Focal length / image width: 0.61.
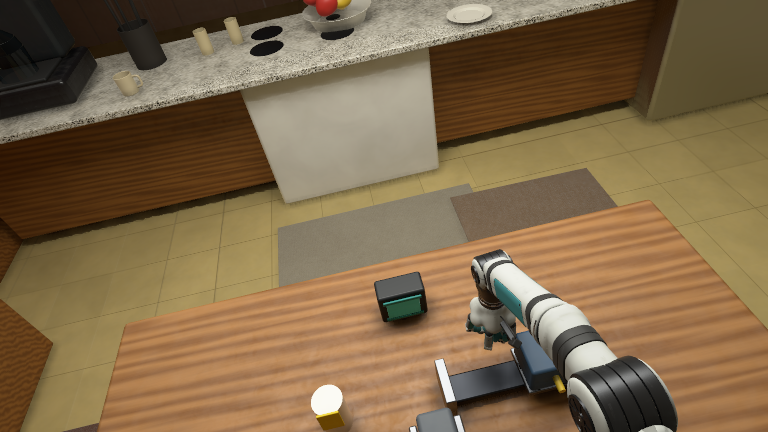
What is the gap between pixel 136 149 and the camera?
276.9 cm

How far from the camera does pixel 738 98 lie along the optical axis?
308.3cm

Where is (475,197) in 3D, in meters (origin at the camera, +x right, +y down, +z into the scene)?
(0.539, -0.109, 2.802)

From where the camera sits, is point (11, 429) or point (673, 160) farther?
point (673, 160)

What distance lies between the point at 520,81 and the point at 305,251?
5.445ft

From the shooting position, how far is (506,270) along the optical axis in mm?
863

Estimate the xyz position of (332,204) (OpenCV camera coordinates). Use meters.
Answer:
(-0.323, -0.072, 2.984)

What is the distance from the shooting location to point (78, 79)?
8.301ft

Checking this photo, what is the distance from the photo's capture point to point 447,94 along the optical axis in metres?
2.890

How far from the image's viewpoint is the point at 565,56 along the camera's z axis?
2.858 m

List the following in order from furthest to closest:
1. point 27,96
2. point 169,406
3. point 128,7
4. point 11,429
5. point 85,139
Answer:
point 128,7
point 85,139
point 27,96
point 11,429
point 169,406

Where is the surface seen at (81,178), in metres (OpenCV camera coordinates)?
(-1.803, -0.223, 2.833)

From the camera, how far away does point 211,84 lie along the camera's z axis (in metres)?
2.409

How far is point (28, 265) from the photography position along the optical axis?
9.853 feet

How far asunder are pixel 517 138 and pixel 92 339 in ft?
9.117

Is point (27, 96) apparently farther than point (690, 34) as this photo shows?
No

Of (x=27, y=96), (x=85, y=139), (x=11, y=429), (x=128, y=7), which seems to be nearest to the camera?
(x=11, y=429)

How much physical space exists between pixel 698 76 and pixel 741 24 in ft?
1.083

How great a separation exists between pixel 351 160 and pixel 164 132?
108.4 cm

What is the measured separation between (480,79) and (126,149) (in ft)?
6.964

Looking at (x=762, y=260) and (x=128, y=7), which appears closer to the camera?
(x=762, y=260)

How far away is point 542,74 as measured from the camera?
114.69 inches

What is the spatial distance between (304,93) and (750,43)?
2635 mm
